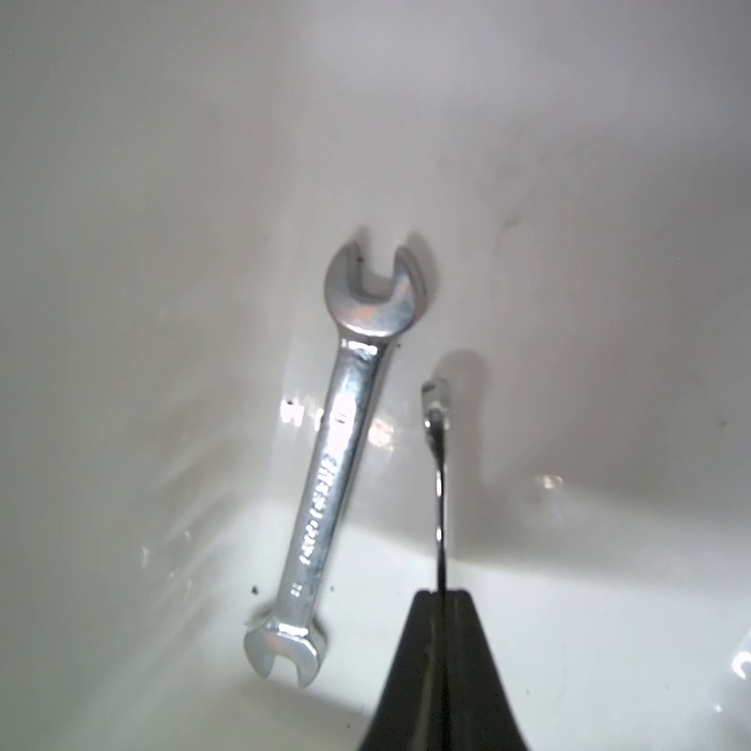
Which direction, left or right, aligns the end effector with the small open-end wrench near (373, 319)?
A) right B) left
B)
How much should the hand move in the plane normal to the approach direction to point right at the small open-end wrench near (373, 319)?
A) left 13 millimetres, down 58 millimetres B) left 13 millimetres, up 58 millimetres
B)
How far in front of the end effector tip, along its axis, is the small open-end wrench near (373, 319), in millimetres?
20 millimetres
